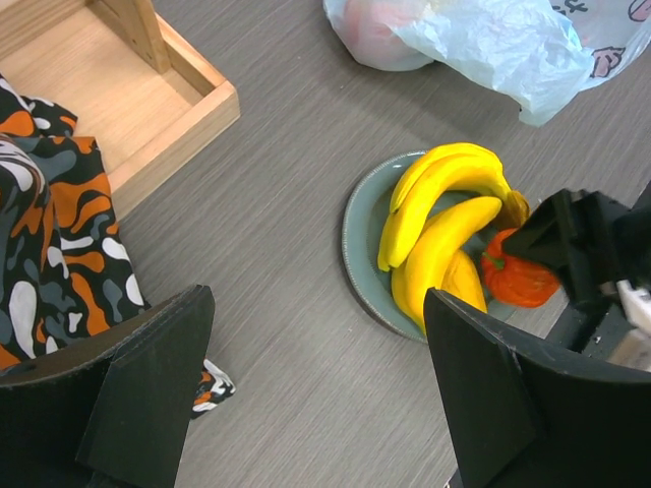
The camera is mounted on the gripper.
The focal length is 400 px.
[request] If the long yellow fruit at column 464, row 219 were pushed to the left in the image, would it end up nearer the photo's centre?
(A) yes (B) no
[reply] A
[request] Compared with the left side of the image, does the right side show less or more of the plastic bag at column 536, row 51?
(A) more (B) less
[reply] A
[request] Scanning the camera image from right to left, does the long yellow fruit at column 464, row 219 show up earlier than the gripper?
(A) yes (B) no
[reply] A
